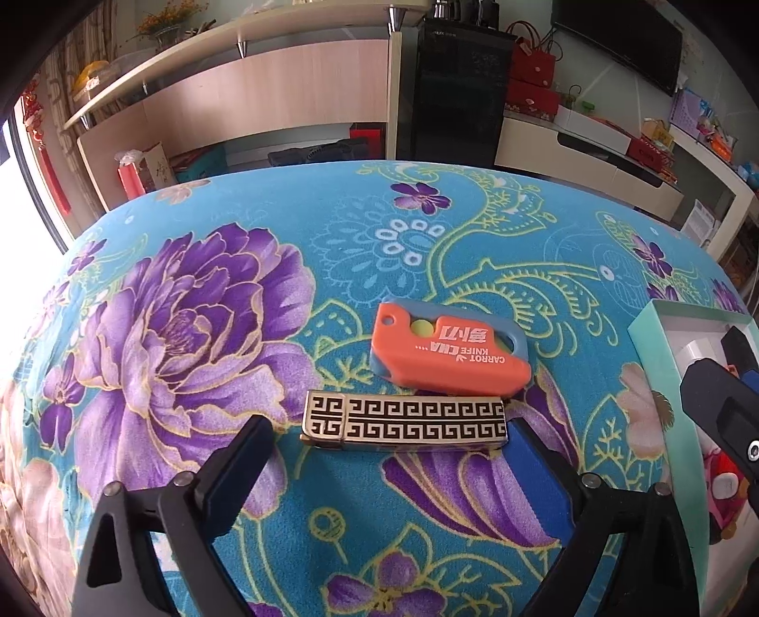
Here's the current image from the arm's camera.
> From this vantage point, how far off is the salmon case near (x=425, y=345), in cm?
Relative to the camera, the salmon case near (x=425, y=345) sits at a depth of 11.6 centimeters.
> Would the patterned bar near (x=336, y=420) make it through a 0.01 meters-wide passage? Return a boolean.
False
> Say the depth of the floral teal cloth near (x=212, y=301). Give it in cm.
The floral teal cloth near (x=212, y=301) lies at roughly 15.1 centimeters from the camera.
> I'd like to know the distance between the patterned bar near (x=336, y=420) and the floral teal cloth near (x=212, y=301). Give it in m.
The vector from the patterned bar near (x=336, y=420) to the floral teal cloth near (x=212, y=301) has a length of 0.109 meters.
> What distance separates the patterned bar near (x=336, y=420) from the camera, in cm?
Seen from the camera, the patterned bar near (x=336, y=420) lies at a depth of 10.4 centimeters.
